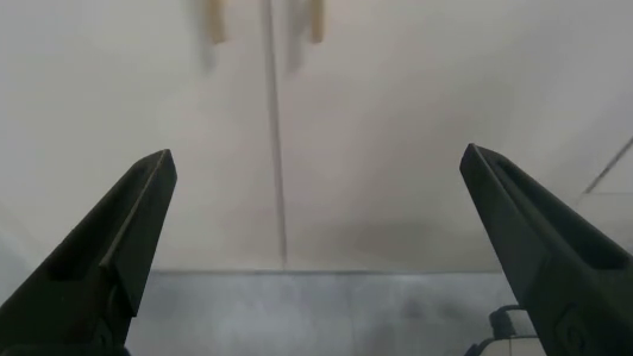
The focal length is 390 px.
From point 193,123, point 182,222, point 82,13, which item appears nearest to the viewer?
point 82,13

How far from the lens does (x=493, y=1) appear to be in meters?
0.315

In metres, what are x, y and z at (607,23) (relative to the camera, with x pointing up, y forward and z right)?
(0.130, 0.338, 0.245)

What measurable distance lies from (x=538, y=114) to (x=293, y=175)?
0.273 m

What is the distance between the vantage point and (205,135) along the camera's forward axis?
411mm

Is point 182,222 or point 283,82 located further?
point 182,222

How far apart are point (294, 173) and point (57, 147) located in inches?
10.60

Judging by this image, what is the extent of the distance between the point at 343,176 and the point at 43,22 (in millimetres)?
337

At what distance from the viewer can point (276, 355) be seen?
28.47 inches

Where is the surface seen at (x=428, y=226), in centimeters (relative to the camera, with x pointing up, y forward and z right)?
(-7.3, 58.8, 16.7)

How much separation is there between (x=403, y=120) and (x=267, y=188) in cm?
18.9

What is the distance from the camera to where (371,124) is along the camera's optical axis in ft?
1.354

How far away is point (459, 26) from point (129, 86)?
0.301 metres

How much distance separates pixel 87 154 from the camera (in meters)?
0.424

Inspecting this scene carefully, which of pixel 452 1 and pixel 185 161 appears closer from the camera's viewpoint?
pixel 452 1

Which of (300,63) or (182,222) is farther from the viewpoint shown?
(182,222)

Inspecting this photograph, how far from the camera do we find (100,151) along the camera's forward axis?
0.422 meters

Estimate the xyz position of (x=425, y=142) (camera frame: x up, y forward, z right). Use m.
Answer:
(0.040, 0.439, 0.121)

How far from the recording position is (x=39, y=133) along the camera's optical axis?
0.396 meters

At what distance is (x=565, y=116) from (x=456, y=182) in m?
0.138

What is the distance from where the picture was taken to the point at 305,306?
79.1 centimetres

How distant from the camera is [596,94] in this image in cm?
39.9

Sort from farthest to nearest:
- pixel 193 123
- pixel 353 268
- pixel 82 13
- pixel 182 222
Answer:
1. pixel 353 268
2. pixel 182 222
3. pixel 193 123
4. pixel 82 13
